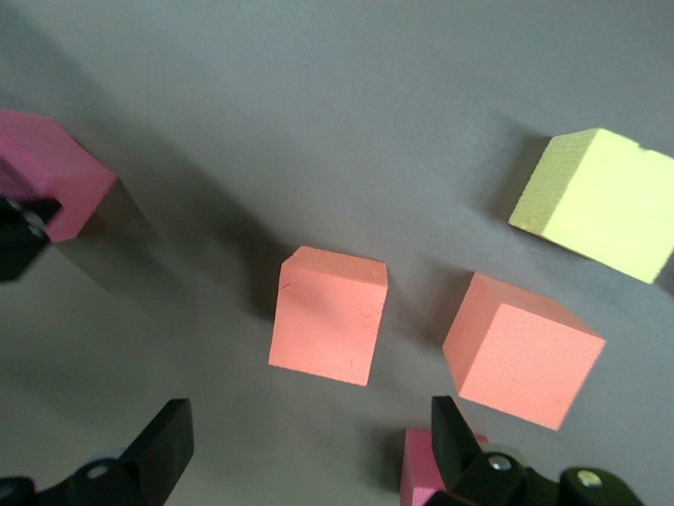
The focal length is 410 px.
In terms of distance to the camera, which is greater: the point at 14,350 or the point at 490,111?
The point at 14,350 sits farther back.
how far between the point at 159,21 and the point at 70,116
About 9.0 cm, straight-line.
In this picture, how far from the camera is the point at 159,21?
Estimated at 25.9 cm.
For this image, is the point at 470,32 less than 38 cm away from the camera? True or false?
true
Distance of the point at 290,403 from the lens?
It's 30.4 cm away.
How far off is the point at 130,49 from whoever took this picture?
Estimated at 26.4 cm.
